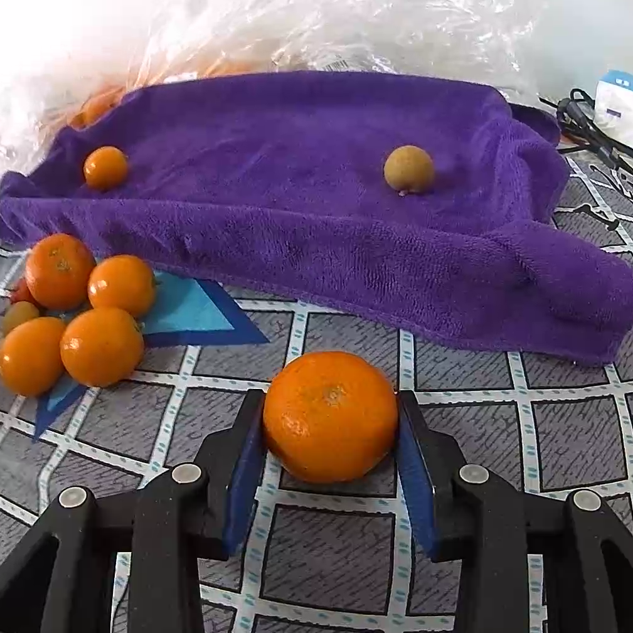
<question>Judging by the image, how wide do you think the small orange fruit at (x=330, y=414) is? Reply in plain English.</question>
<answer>The span of the small orange fruit at (x=330, y=414) from edge to edge is 3.7 centimetres.</answer>
